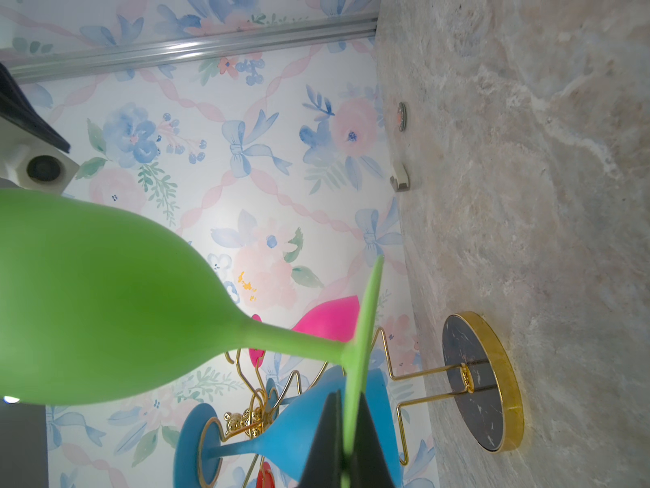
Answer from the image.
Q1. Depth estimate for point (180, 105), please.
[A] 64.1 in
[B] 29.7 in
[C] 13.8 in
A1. [B]

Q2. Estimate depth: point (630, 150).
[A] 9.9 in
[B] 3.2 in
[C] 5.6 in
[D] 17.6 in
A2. [C]

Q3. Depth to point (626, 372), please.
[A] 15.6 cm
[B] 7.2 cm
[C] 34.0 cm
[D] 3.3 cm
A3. [A]

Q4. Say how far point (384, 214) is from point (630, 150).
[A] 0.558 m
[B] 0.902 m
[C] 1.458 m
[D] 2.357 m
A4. [A]

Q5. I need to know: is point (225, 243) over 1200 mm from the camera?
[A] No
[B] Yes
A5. [A]

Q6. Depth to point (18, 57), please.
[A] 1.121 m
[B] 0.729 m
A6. [B]

